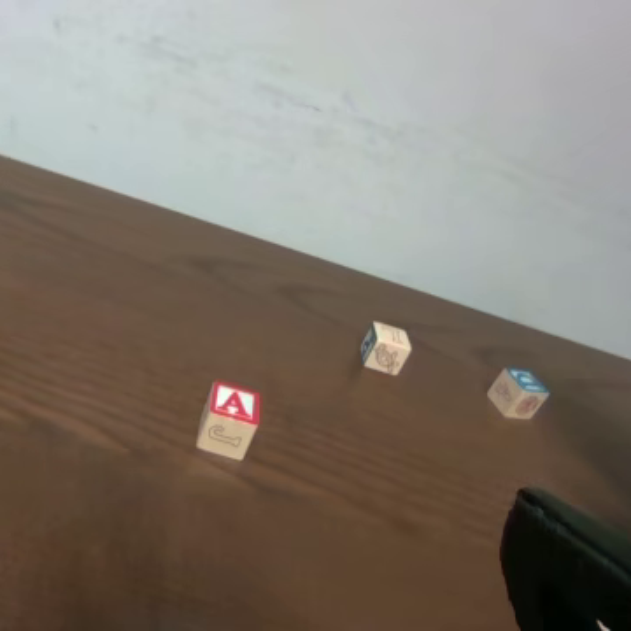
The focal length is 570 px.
Q1. Would you say the white block at pixel (517,393) is wider than 2.1 centimeters? Answer yes or no.
A1. Yes.

Q2. Estimate the distance between the camera and the white block at pixel (517,393).
A2. 46.4 centimeters.

